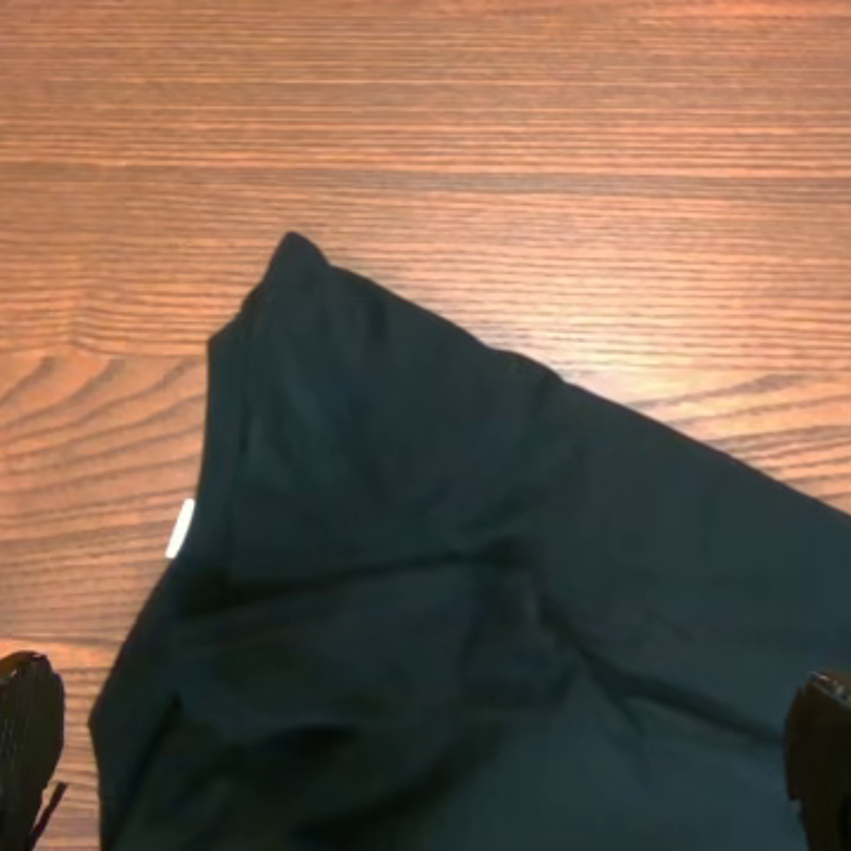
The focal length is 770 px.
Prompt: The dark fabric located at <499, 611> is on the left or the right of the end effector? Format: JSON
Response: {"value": "right"}

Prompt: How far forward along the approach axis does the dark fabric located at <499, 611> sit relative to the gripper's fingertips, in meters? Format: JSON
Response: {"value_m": 0.184}

